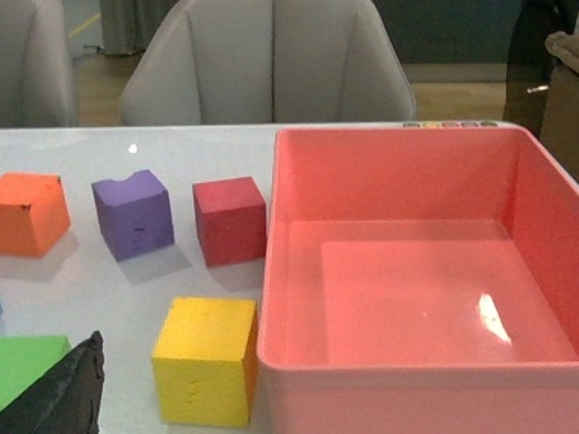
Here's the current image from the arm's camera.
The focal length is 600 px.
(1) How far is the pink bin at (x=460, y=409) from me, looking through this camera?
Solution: 33.6 cm.
